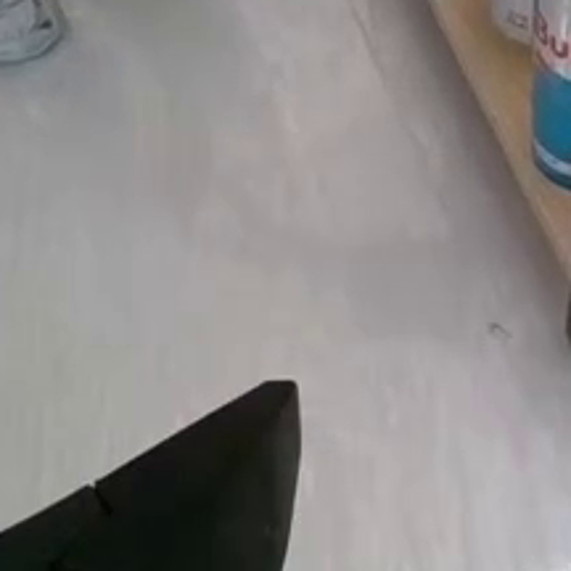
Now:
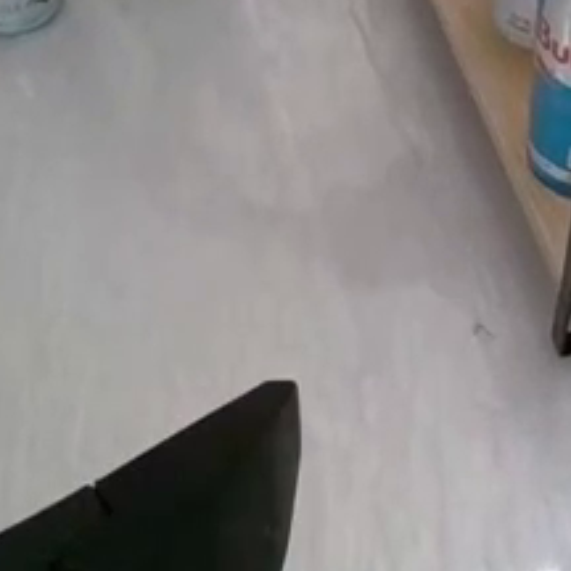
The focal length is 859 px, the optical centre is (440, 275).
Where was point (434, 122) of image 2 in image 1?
[439, 124]
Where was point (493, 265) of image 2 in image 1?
[504, 263]
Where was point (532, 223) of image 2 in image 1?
[540, 218]
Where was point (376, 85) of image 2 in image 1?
[379, 90]
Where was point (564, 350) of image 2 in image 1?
out of view
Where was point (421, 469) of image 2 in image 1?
[443, 470]
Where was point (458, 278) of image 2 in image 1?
[471, 278]
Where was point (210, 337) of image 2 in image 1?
[227, 350]
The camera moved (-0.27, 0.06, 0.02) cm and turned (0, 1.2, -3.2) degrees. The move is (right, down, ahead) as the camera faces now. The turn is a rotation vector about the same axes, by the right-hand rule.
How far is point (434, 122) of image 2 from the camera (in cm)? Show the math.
Match in image 1: (439, 124)
Lens distortion: small
With the camera's turn undone = (439, 124) rotated by (0, -1.2, 3.2) degrees = (429, 124)
Disparity in x = 429 - 434 = -5 px, too small to triangulate
Estimated depth ~ 46.4 cm
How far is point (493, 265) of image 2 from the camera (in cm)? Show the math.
Match in image 1: (504, 263)
Lens distortion: small
With the camera's turn undone = (504, 263) rotated by (0, -1.2, 3.2) degrees = (487, 266)
Disparity in x = 487 - 493 = -6 px, too small to triangulate
Estimated depth ~ 41.0 cm
